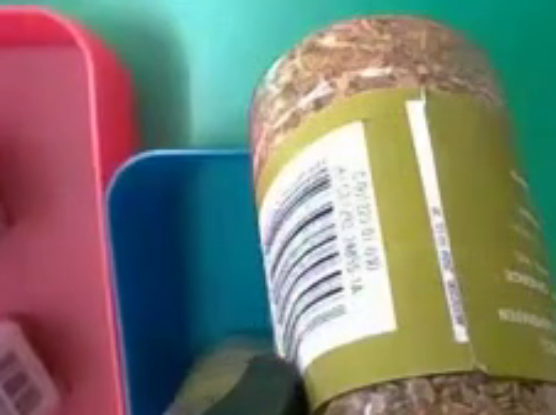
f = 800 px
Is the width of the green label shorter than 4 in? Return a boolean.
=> True
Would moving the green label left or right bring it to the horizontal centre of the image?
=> Left.
